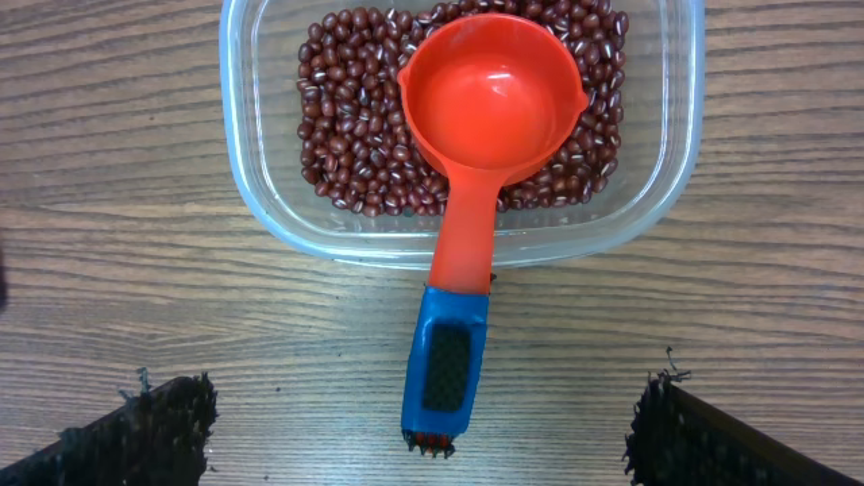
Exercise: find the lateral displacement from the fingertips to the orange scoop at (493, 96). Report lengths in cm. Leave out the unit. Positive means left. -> -2.5
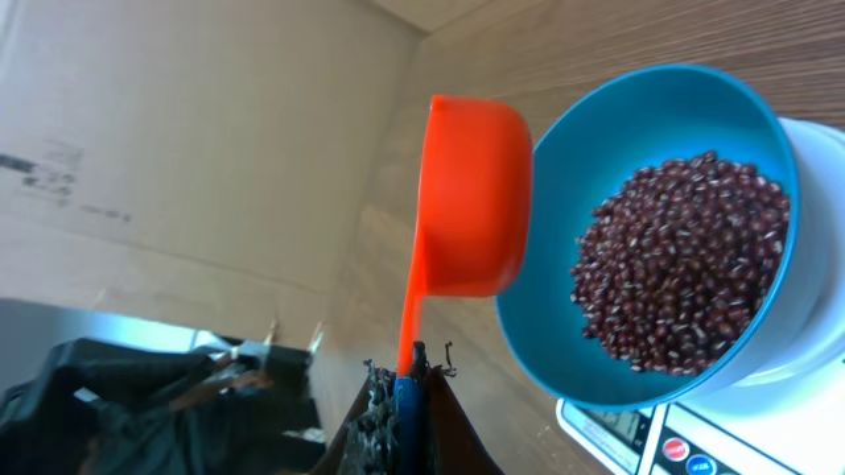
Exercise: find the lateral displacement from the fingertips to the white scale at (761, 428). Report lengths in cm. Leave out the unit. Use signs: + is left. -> -15.9
